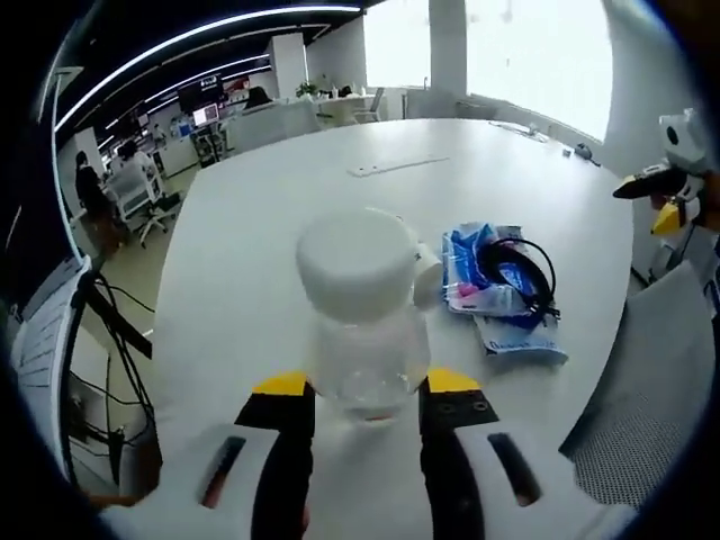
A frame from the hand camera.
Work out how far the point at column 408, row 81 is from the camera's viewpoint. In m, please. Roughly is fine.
Approx. 2.81 meters.
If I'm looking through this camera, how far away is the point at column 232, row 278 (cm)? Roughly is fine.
Approx. 29 centimeters.
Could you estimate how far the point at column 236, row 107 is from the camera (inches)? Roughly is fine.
Approx. 153 inches.
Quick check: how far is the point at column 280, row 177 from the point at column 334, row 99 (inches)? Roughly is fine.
Approx. 118 inches.
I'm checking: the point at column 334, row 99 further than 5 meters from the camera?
Nope.
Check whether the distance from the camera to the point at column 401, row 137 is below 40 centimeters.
Nope.
